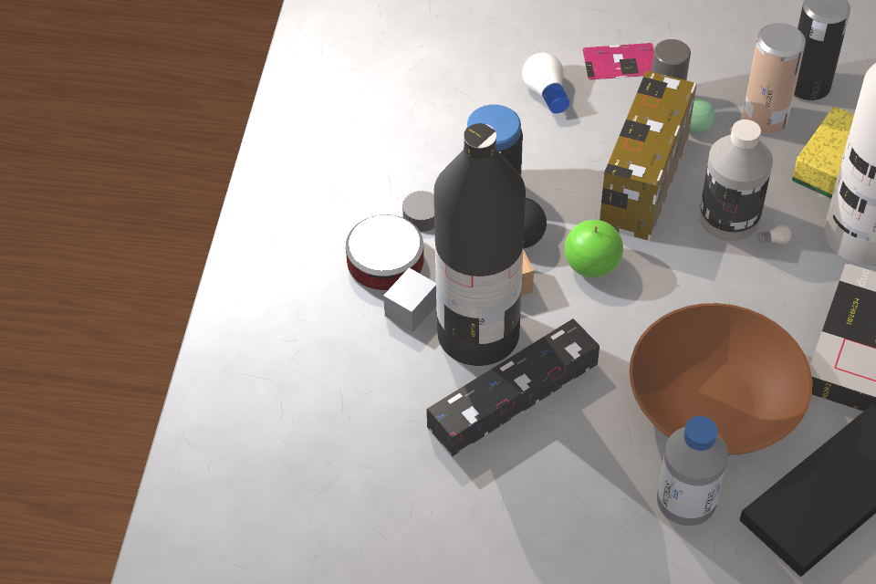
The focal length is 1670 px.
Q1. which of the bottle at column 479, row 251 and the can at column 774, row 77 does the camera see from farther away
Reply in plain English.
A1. Farther: the can

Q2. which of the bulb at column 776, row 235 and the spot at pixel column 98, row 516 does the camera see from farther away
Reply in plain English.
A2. Farther: the spot at pixel column 98, row 516

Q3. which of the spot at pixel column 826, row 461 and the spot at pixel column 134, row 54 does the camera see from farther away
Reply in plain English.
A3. Farther: the spot at pixel column 134, row 54

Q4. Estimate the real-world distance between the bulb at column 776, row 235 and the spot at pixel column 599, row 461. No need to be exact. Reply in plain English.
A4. approx 1 foot

